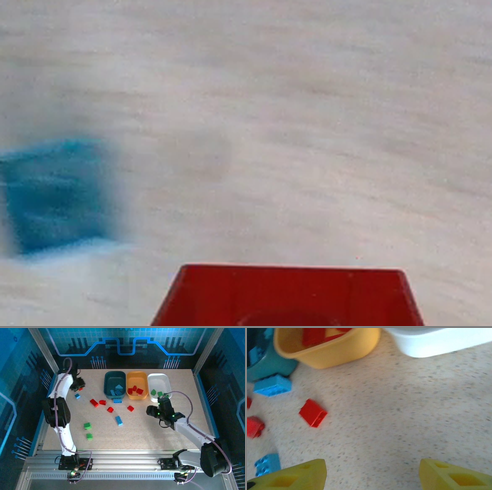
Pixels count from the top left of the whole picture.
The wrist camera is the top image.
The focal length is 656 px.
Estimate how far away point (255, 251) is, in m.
0.215
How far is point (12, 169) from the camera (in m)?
0.181
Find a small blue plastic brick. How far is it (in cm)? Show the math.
Pixel: (51, 196)
Opposite edges: (0, 211), (111, 184)
Span in the image = √((111 - 0)² + (211 - 184)²) = 114 px
Real span ≈ 3.2 cm
Depth = focal length × real span / span in the image = 656 × 3.2 / 114 = 18.4 cm
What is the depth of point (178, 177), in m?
0.209
